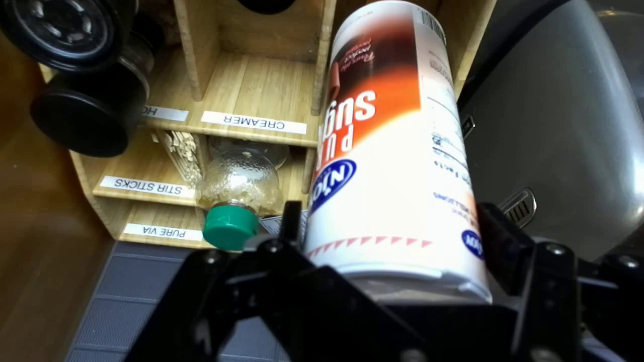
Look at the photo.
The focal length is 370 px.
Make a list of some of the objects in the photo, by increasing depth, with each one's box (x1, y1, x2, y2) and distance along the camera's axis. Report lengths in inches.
1. black lidded jar: [0, 0, 138, 72], 7.6 in
2. black lidded jar: [31, 14, 164, 157], 8.8 in
3. clear bottle green cap: [203, 205, 259, 251], 10.5 in
4. wooden coffee organizer: [70, 0, 496, 248], 13.1 in

